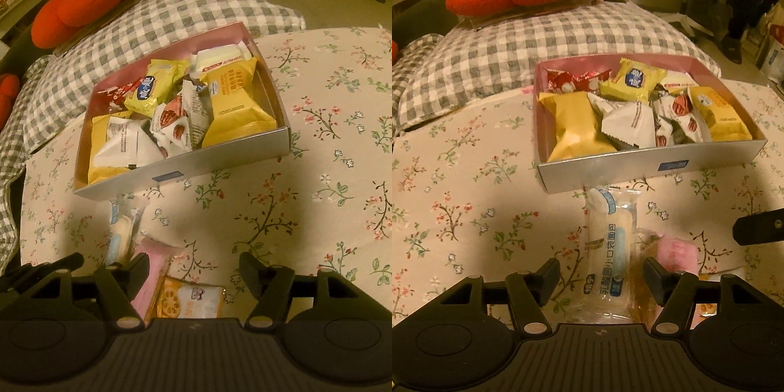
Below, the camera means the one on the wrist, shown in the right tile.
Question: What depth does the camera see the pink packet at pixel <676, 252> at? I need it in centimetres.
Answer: 15.8 cm

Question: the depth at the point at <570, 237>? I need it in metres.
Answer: 0.195 m

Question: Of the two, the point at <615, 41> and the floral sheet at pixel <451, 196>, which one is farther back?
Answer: the point at <615, 41>

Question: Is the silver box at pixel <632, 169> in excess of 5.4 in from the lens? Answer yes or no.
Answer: yes

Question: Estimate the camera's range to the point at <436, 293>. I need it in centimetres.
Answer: 16.3 cm

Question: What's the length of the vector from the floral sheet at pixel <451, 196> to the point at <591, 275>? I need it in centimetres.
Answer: 17.3 cm

